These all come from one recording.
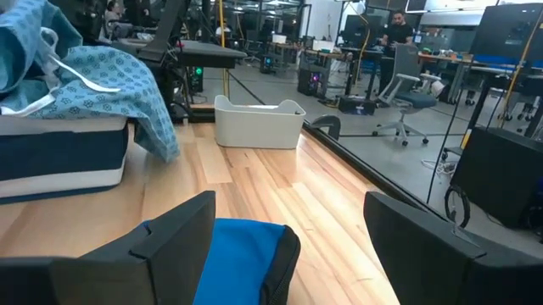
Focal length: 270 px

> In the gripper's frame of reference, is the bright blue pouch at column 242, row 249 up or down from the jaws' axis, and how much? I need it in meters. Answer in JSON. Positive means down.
{"down_m": 0.098}
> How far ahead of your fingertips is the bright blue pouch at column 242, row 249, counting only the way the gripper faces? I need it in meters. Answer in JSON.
{"estimate_m": 0.089}
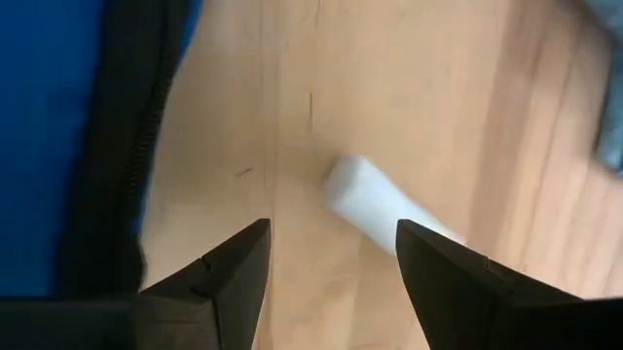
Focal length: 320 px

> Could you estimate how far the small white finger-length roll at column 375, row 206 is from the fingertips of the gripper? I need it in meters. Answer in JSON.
{"estimate_m": 0.040}
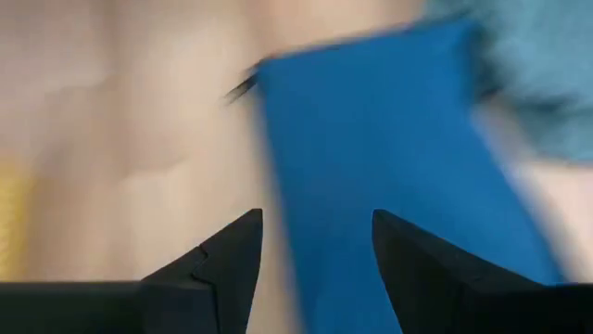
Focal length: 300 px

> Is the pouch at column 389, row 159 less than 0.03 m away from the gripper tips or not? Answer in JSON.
{"estimate": false}
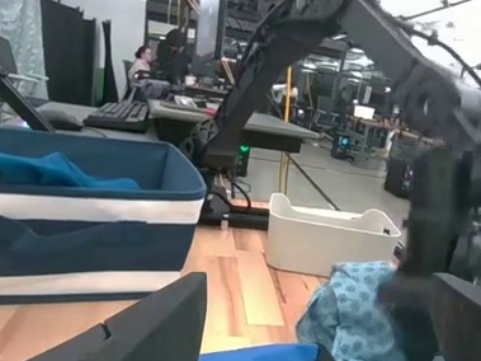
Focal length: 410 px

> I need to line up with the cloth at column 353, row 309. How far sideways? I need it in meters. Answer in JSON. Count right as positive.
{"right_m": 0.049}
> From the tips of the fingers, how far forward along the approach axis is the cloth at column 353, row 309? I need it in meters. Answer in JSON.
{"estimate_m": 0.223}
